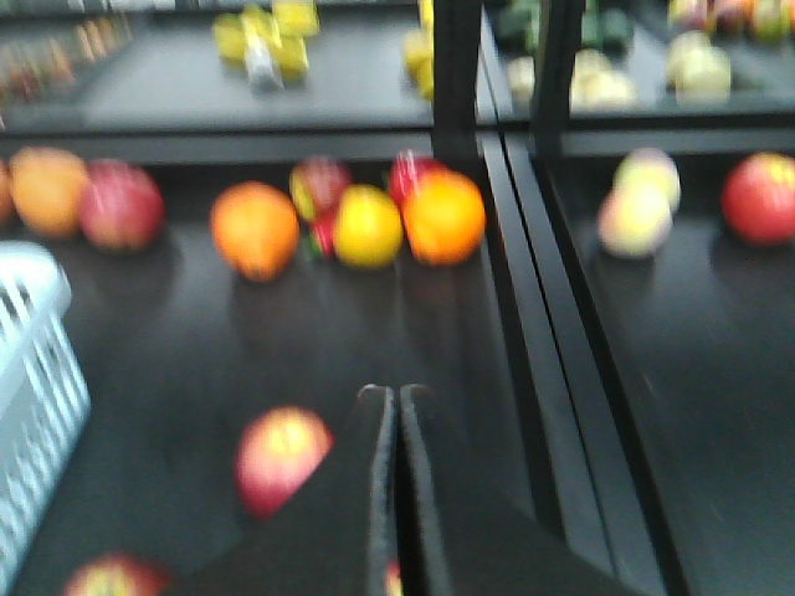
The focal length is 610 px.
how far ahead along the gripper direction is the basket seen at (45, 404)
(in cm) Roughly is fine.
30 centimetres
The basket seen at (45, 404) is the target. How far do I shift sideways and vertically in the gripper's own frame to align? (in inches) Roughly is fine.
left 10 inches and down 7 inches
